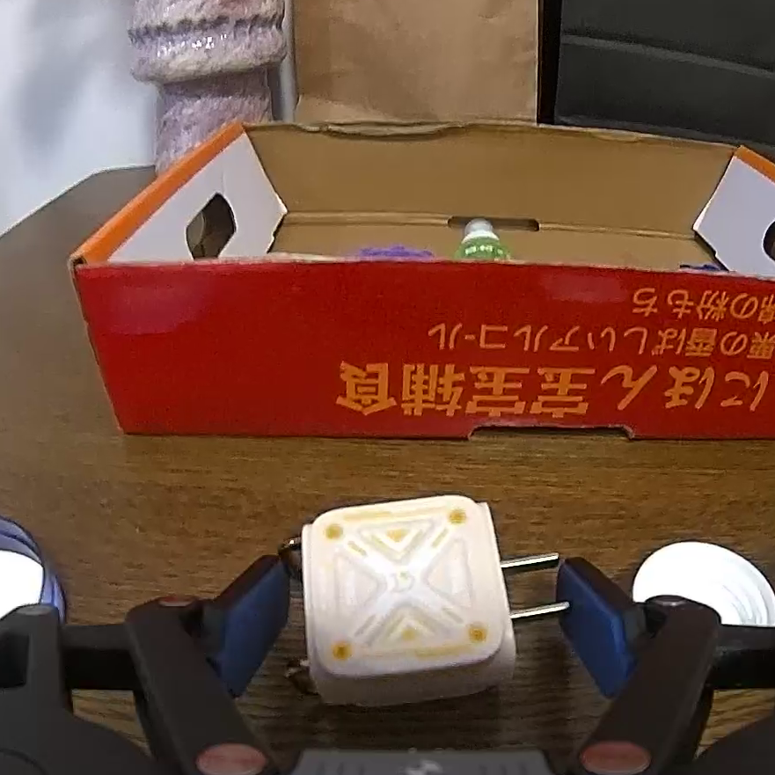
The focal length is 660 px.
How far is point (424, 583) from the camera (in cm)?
13.0
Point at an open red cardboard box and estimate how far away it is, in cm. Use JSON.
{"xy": [519, 375], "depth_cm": 21.3}
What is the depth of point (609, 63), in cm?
42.9
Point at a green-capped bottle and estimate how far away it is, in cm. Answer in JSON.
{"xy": [480, 239], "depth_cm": 32.1}
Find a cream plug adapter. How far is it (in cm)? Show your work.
Location: (405, 599)
Endpoints: (304, 614), (507, 589)
Span in pixels = sqrt((507 - 304)**2 + (614 - 589)**2) = 205 px
Actual span ~ 4.2 cm
Depth = focal length * actual span / span in pixels = 660 * 4.2 / 205 = 13.5 cm
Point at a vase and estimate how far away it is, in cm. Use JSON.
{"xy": [207, 15], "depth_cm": 40.6}
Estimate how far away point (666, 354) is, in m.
0.21
